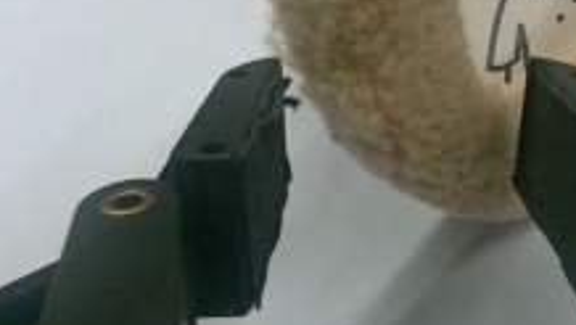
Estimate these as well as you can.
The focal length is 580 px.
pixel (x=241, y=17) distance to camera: 21.3 centimetres
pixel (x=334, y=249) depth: 15.4 centimetres
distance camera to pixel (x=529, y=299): 13.3 centimetres
